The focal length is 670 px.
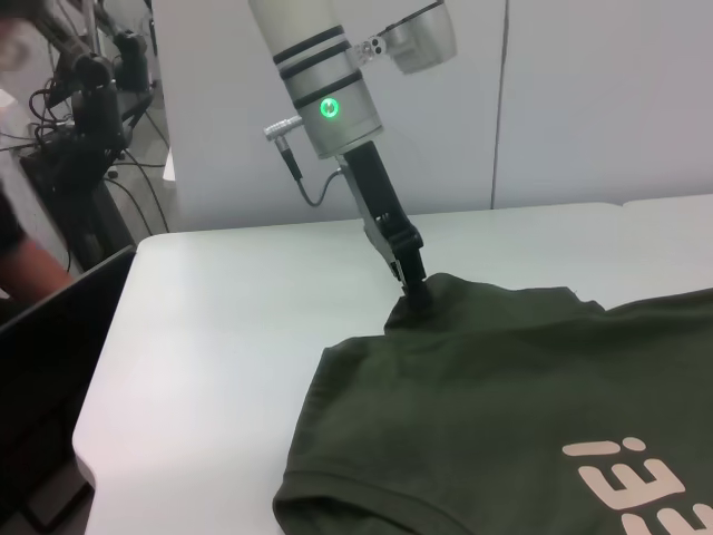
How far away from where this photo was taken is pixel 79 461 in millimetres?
448

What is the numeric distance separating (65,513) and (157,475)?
301mm

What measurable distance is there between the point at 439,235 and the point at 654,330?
28.4 cm

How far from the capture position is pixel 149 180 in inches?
79.18

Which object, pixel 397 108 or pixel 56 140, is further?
pixel 56 140

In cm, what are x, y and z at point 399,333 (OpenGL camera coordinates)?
(3.1, -5.4, -57.0)

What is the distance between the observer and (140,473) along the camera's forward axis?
431mm

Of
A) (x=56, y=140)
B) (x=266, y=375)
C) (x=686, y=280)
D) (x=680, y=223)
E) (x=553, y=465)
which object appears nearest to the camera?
(x=553, y=465)

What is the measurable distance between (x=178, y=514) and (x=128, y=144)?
1337 mm

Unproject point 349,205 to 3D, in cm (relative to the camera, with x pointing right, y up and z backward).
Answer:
(-1.8, 8.3, -86.3)

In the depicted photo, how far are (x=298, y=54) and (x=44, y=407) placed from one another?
0.44m

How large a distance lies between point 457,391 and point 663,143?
1.840 ft

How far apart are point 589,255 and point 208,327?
40.1cm

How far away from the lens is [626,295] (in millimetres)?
630

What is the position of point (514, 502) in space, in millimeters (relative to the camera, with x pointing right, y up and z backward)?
(87, -134, -392)

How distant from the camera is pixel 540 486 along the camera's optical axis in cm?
40.3

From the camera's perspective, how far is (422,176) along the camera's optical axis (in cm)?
86.9

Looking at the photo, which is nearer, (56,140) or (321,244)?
(321,244)

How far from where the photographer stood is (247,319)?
2.013ft

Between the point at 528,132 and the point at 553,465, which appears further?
the point at 528,132

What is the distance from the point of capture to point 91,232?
1767mm

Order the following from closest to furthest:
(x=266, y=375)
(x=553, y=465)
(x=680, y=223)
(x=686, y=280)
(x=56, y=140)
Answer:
(x=553, y=465)
(x=266, y=375)
(x=686, y=280)
(x=680, y=223)
(x=56, y=140)

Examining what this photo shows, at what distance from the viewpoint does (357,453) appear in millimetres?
425
